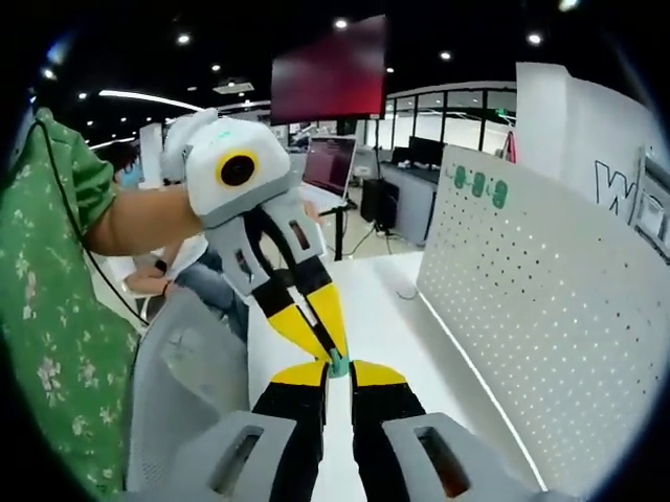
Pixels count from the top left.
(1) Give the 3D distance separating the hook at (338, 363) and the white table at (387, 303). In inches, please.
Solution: Best guess: 16.0 inches.
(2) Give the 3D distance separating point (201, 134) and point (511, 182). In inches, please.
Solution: Best guess: 14.8 inches.
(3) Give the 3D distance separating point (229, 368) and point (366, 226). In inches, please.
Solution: Best guess: 105.2 inches.
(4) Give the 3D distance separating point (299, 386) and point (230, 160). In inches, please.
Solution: Best guess: 4.9 inches.
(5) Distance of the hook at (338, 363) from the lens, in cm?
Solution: Estimated at 13.3 centimeters.
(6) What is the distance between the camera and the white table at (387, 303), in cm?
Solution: Maybe 52.1 centimeters.
